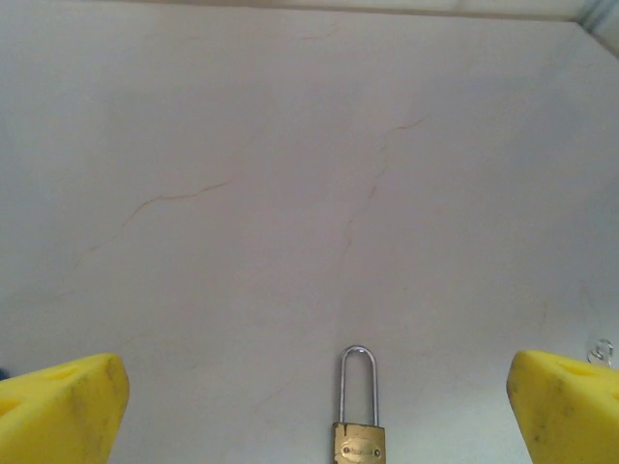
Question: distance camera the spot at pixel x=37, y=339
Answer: 21.8 centimeters

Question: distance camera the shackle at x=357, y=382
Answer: 23.9 centimeters

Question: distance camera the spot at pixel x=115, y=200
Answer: 28.1 centimeters

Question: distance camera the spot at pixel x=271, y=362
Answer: 23.6 centimeters

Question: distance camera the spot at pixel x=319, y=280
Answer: 27.4 centimeters

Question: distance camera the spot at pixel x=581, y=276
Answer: 32.3 centimeters

